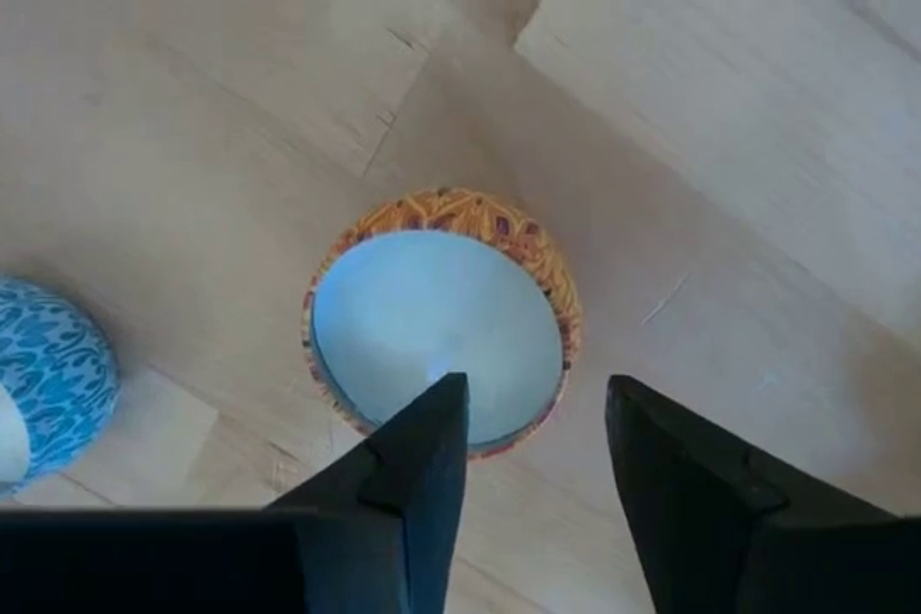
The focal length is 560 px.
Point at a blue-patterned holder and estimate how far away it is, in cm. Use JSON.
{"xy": [17, 384], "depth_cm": 14.1}
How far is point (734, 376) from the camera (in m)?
0.15
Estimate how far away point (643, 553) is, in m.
0.09
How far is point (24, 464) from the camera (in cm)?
15.7
